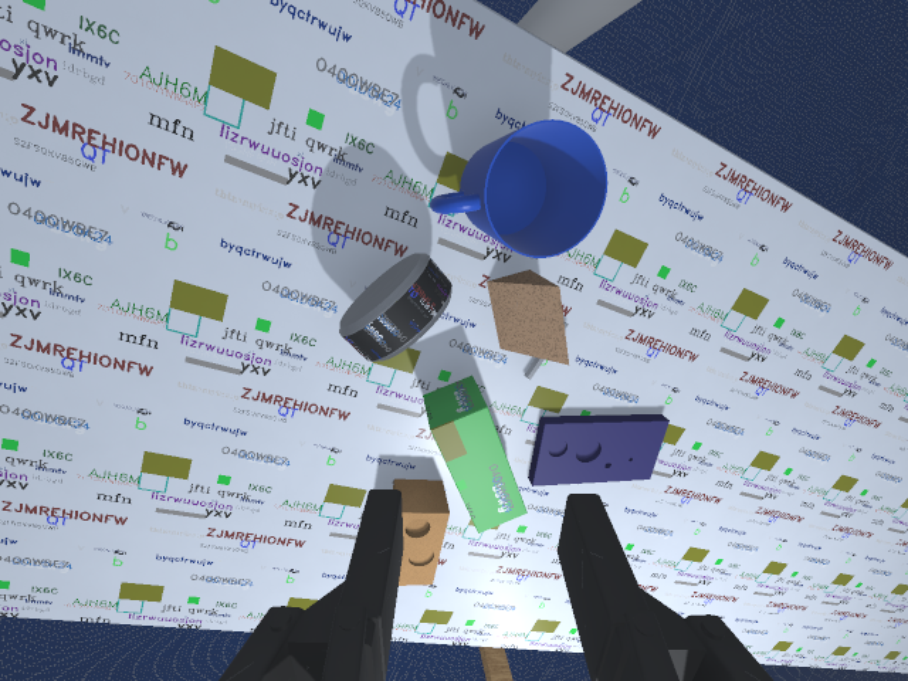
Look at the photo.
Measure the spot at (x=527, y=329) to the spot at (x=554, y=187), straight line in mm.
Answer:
113
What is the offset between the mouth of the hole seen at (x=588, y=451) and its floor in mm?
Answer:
6
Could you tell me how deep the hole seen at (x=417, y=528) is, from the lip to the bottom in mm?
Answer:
6
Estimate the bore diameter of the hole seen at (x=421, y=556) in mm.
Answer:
25
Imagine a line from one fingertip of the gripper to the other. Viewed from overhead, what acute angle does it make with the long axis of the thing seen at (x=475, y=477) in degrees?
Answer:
69
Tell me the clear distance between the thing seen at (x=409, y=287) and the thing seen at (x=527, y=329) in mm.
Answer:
48
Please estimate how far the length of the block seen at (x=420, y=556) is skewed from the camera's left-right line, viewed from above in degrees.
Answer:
79
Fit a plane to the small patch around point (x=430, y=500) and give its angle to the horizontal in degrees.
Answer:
90
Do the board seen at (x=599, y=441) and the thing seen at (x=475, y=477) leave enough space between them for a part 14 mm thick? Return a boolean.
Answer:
True
